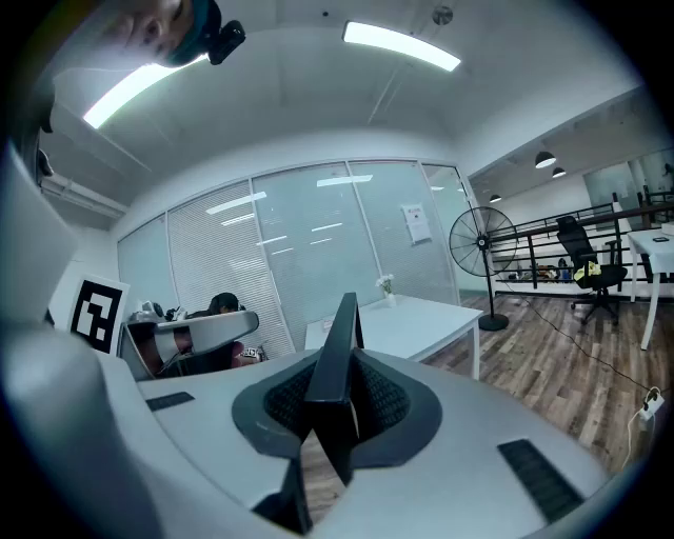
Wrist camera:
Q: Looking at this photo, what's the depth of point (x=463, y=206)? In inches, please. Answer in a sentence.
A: Looking through the camera, point (x=463, y=206) is about 82.4 in away.
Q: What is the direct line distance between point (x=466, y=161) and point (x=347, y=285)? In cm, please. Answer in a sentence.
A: From point (x=466, y=161) to point (x=347, y=285) it is 292.1 cm.
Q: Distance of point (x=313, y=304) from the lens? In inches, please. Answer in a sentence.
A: Seen from the camera, point (x=313, y=304) lies at a depth of 60.3 in.
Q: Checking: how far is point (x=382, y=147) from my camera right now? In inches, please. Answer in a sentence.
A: In this image, the depth of point (x=382, y=147) is roughly 69.9 in.
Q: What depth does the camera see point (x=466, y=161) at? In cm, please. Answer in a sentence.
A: From the viewpoint of this photo, point (x=466, y=161) is 197.2 cm away.
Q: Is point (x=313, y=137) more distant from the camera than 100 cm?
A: yes
